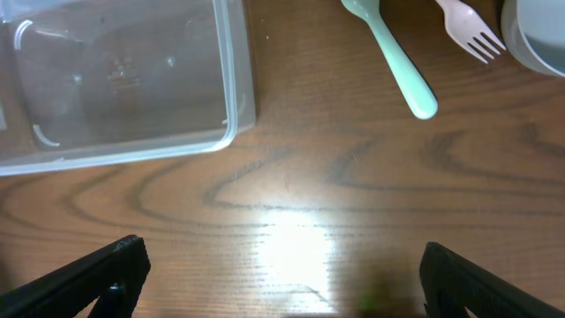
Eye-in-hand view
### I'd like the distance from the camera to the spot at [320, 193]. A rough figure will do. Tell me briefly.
Estimated at 29 cm.

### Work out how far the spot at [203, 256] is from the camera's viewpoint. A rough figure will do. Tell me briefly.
About 33 cm.

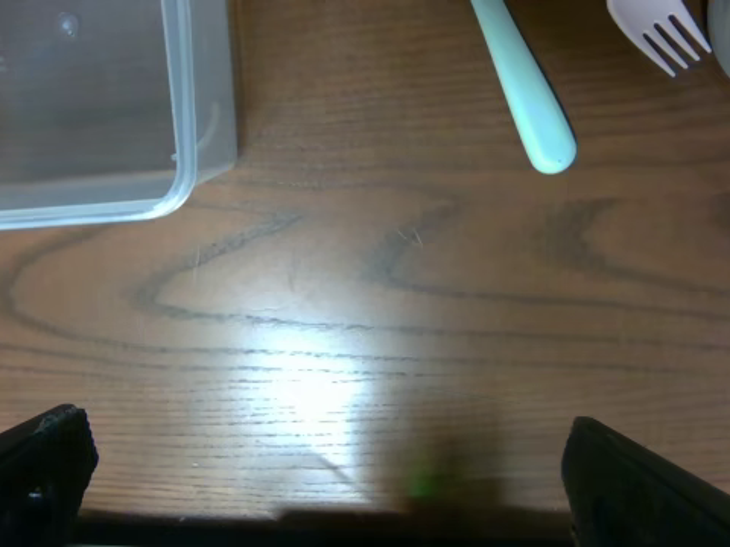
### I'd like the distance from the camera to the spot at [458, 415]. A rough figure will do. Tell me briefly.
Estimated at 29 cm.

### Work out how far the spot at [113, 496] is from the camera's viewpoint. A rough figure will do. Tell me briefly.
About 32 cm.

